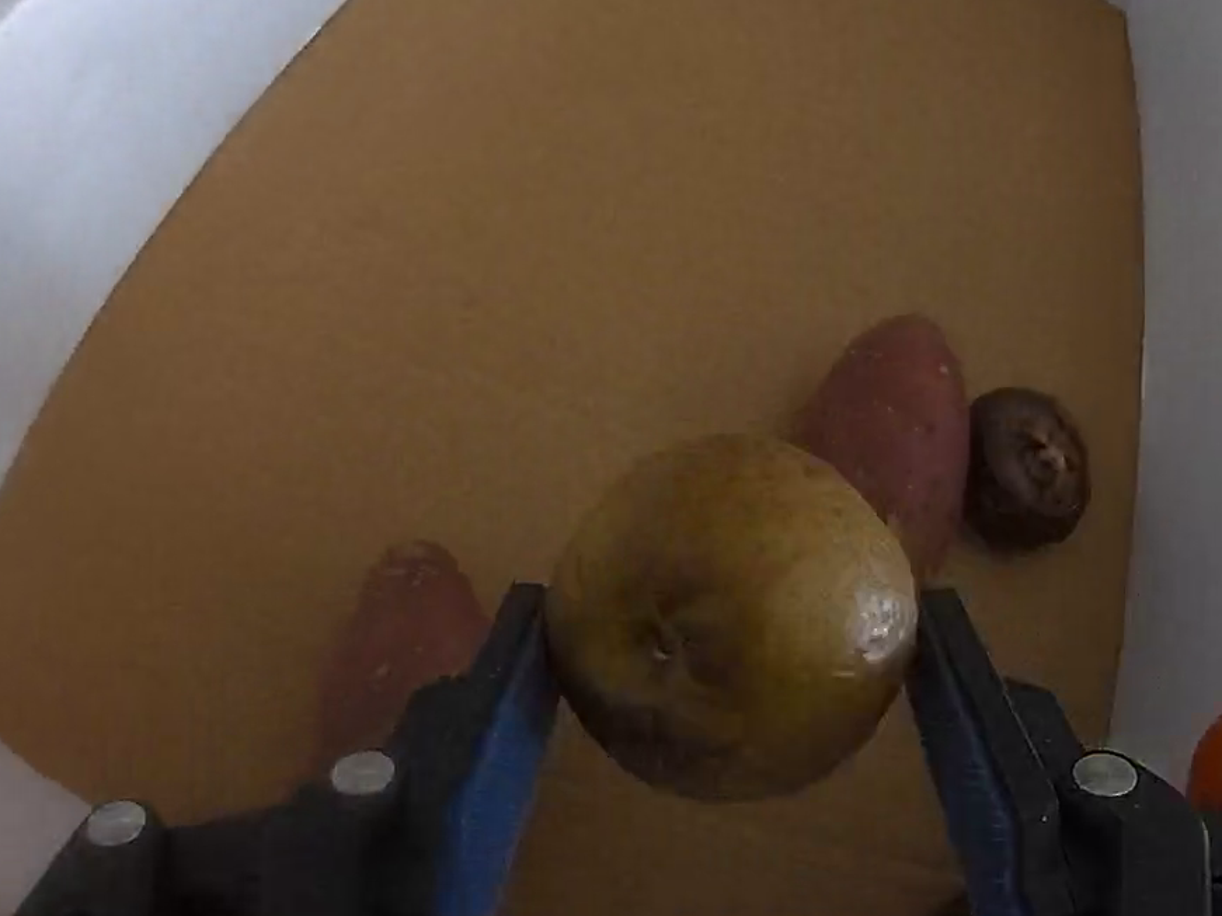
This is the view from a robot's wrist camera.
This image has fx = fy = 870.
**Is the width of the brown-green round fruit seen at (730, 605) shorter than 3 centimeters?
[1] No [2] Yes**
1

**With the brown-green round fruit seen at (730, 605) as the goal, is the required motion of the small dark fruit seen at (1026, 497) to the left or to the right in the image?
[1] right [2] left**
2

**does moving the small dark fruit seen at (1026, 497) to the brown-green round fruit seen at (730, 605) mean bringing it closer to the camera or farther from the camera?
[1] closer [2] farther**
1

